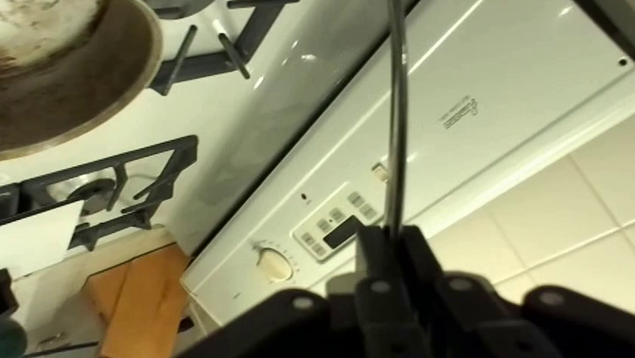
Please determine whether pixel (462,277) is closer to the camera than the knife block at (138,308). Yes.
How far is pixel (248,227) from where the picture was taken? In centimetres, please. 74.9 centimetres.
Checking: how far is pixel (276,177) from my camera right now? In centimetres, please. 65.3 centimetres.
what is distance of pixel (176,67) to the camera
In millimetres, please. 534 millimetres.
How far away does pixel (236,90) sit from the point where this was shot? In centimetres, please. 67.0 centimetres.
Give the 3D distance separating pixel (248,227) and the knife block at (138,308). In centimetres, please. 40.9 centimetres.
